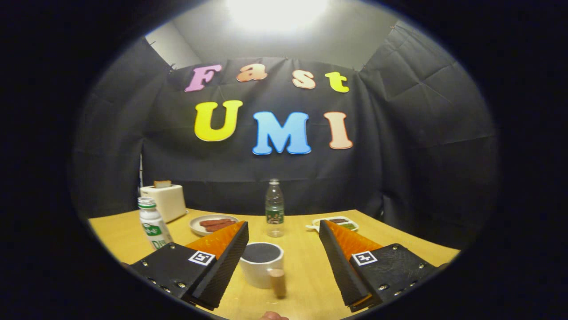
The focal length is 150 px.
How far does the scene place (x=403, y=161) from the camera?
729 mm

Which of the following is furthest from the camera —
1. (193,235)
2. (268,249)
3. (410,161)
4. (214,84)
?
(214,84)

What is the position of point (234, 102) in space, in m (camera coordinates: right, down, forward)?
(-0.358, -0.482, 0.846)

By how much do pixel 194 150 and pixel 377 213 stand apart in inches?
53.50

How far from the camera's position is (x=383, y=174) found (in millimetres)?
887

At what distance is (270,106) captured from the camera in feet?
2.91

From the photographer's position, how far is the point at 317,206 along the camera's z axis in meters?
0.87

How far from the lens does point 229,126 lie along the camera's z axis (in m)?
0.83

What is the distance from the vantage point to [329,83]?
0.97 meters

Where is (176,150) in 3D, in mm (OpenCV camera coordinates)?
(-726, -118, 744)

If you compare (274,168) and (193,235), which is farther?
(274,168)

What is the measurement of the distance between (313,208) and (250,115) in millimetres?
785

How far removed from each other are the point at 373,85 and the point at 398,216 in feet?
3.89

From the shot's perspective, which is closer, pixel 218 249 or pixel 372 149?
pixel 218 249

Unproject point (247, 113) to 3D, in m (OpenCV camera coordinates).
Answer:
(-0.259, -0.388, 0.858)

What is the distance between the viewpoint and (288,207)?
841 mm

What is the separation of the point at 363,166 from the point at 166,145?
54.54 inches

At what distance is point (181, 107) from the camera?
0.77 meters

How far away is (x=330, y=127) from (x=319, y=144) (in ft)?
0.55

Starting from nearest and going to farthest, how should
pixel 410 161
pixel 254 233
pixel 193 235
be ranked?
pixel 193 235, pixel 254 233, pixel 410 161

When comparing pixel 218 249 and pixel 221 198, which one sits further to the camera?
pixel 221 198

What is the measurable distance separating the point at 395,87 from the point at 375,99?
23.6cm

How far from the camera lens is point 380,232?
36.5 cm
